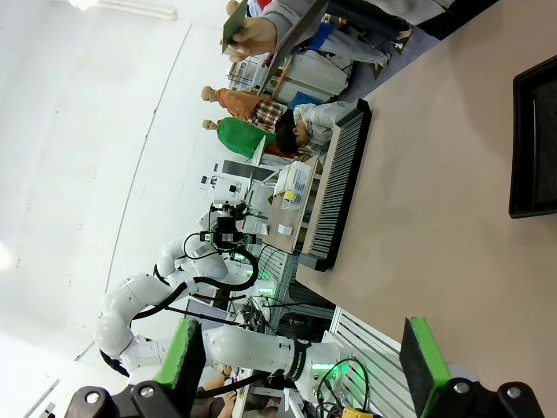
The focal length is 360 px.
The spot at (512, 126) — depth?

It's about 0.41 m away.

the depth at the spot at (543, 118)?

Depth: 0.33 m.

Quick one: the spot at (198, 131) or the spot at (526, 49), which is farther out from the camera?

Looks like the spot at (198, 131).

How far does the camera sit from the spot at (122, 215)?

Maybe 5.24 m.

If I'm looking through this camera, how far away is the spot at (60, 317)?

4.89 m.

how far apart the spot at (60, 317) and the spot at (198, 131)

About 3.79 m.

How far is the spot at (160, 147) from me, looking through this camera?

Somewhere near 5.42 m.

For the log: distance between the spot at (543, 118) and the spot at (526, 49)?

~0.14 m

